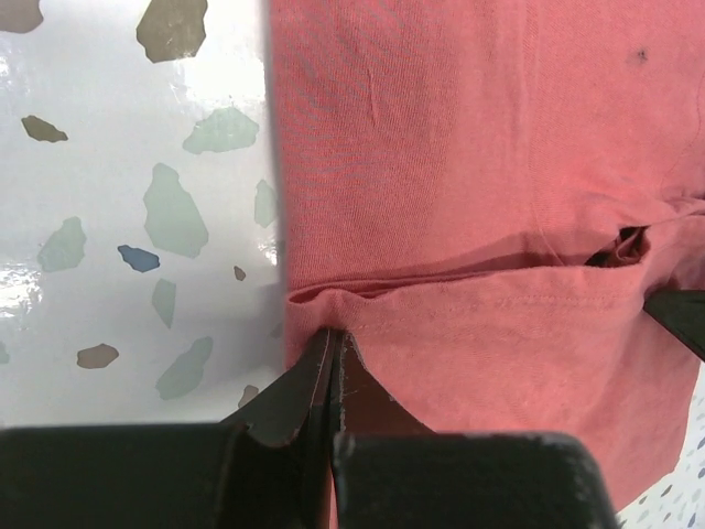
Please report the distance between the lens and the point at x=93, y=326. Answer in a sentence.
I'd say 12.0 cm.
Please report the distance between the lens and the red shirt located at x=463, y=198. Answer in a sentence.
I'd say 15.7 cm.
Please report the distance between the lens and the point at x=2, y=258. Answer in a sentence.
I'd say 10.5 cm.
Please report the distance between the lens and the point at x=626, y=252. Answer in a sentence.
I'd say 20.9 cm.
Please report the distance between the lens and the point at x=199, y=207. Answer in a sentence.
I'd say 12.3 cm.
